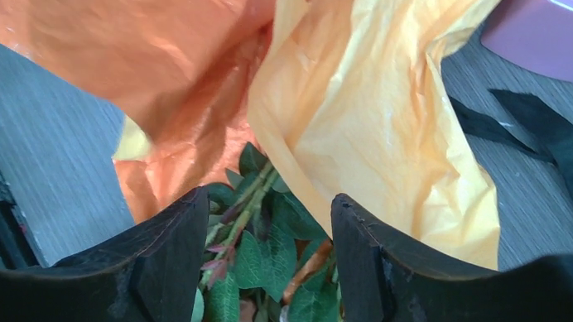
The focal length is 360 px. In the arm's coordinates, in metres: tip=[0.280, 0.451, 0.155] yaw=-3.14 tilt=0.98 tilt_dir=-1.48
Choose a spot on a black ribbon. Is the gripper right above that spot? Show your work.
Black ribbon: at (566, 150)
Spot straight below the gripper: (280, 196)
Error right in the image ~ 0.188 m
Error up in the image ~ 0.032 m
Image right, in the arm's axes = (cos(yaw), sin(yaw)) = (cos(-3.14), sin(-3.14)) = (-1.000, -0.002)
Image up, in the arm's axes = (-sin(yaw), cos(yaw)) = (0.002, -1.000)
Move = error right * image right + error up * image up = 0.188 * (-1.000, -0.002) + 0.032 * (0.002, -1.000) = (-0.188, -0.032) m
Goal = tip + move = (0.280, 0.451) + (-0.188, -0.032) = (0.092, 0.419) m
Distance to move = sqrt((-0.188)**2 + (-0.032)**2) = 0.191 m
Lined up (within 0.02 m)? 0.191 >= 0.02, so no
